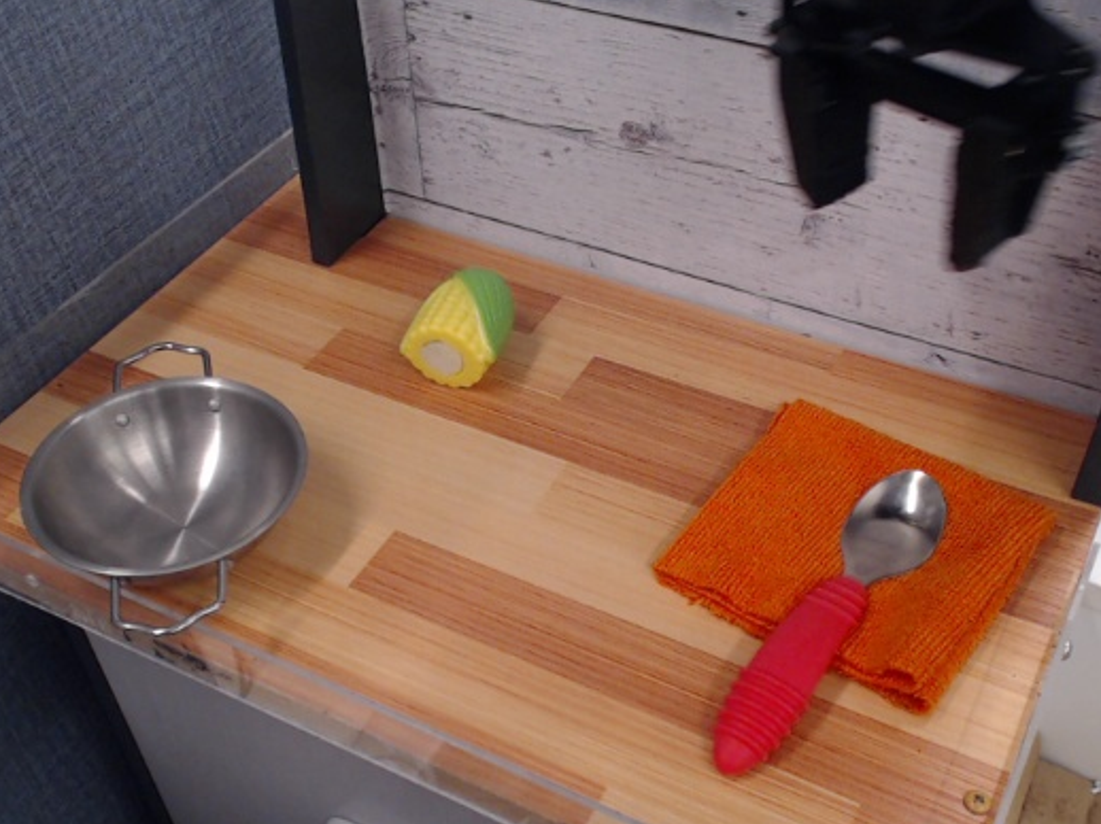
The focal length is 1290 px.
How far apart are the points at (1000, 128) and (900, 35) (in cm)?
3.6
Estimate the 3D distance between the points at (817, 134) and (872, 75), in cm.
2.7
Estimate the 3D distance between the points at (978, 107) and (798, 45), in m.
0.06
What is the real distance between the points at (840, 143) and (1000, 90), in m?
0.07
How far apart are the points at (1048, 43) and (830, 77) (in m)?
0.07
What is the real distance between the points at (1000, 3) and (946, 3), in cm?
2.3
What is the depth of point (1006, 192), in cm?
34.0
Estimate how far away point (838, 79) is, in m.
0.37
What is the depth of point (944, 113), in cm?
34.9
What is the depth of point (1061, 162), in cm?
33.0
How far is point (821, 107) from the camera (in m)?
0.38
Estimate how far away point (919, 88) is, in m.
0.35
